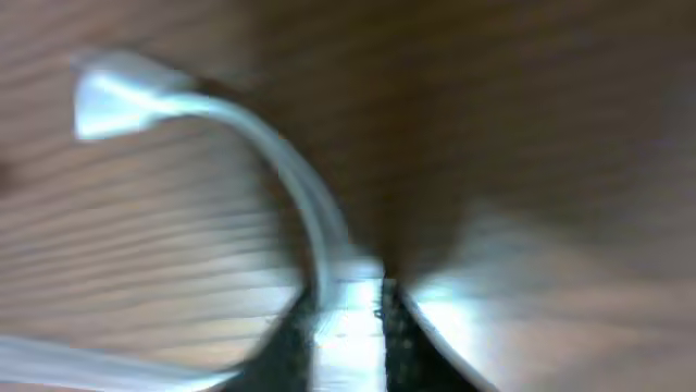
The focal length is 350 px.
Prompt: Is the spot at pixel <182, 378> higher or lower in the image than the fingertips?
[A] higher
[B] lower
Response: B

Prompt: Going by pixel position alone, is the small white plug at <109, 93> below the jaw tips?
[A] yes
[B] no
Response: B

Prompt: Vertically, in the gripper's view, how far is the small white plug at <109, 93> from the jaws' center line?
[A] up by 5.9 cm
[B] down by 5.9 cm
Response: A

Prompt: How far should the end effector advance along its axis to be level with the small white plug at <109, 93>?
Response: 0.8 cm

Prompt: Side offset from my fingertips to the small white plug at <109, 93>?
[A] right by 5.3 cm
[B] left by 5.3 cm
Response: B

